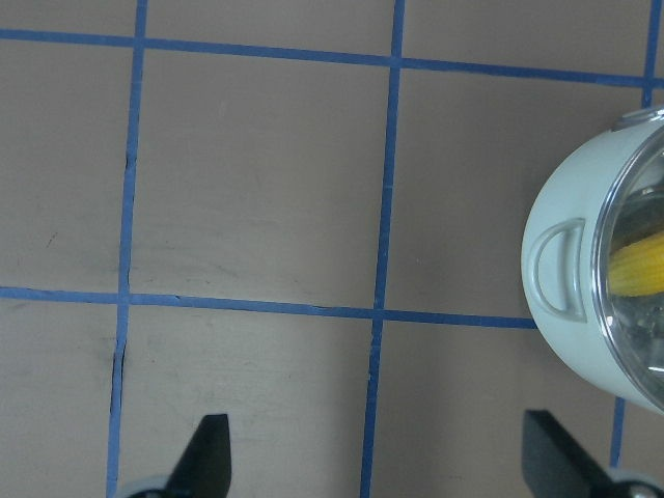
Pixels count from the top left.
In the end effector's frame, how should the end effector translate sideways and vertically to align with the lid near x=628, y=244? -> Right: 0.229 m, up: 0.038 m.
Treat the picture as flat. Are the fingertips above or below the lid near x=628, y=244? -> Below.
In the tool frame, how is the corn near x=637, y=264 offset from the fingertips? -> Right: 0.227 m, up: 0.024 m, forward: 0.221 m.
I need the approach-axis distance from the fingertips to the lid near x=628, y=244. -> Roughly 0.238 m.
